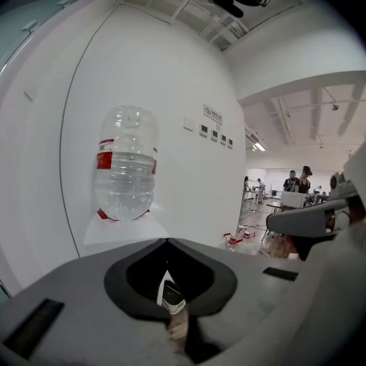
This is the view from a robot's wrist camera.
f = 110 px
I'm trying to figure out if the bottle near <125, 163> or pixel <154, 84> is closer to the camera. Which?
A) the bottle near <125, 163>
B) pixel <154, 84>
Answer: A
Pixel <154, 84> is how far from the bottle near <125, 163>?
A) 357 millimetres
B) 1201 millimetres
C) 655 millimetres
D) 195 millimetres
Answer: C
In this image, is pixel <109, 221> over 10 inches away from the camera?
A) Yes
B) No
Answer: A
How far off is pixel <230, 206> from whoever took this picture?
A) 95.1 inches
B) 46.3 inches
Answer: B
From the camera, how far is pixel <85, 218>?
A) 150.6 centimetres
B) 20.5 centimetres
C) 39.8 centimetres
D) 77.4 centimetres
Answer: C
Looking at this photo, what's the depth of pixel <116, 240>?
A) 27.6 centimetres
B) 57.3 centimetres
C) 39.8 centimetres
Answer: A
